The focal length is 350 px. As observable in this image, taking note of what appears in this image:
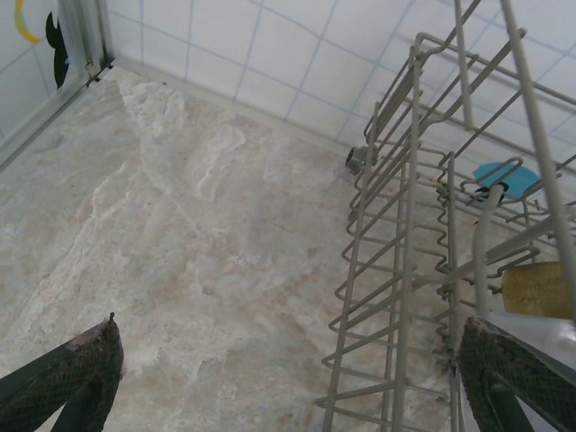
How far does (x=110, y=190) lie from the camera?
1.119 feet

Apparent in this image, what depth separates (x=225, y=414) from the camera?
0.268 m

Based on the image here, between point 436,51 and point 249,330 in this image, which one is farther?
point 436,51

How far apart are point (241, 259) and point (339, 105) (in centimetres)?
23.9

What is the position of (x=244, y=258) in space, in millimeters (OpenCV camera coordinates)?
(-41, 40, 341)

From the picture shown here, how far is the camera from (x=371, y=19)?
0.359 meters

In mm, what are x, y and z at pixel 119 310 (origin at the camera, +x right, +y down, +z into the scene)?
(-137, 76, 287)

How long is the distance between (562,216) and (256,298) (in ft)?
0.825

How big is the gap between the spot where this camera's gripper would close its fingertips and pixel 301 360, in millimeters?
228

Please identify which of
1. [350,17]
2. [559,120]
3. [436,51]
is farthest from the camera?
[559,120]

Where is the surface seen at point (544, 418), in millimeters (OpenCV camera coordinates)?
(48, 37, 65)

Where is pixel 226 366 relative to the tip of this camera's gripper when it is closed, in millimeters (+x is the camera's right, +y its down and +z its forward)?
(-51, 88, 191)

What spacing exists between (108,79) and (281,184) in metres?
0.242

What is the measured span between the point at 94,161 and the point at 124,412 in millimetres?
235

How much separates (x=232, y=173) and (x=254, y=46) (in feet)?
0.511

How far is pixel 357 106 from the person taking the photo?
0.443 meters

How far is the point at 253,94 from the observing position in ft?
1.529

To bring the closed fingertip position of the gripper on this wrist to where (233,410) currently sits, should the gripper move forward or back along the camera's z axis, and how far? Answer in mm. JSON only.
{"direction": "forward", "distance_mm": 176}

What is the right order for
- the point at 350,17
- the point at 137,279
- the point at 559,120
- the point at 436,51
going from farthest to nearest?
1. the point at 559,120
2. the point at 350,17
3. the point at 436,51
4. the point at 137,279

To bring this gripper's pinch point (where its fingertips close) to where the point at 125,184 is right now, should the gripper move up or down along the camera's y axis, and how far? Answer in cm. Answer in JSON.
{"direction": "up", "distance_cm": 6.5}

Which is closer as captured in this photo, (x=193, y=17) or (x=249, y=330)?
(x=249, y=330)

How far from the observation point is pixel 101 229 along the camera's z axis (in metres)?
0.318

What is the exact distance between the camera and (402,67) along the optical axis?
390 mm

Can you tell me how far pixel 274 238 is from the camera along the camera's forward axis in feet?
1.186

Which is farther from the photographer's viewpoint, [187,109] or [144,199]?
[187,109]

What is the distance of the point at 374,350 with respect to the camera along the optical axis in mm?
328

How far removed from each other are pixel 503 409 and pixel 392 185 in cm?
38.6
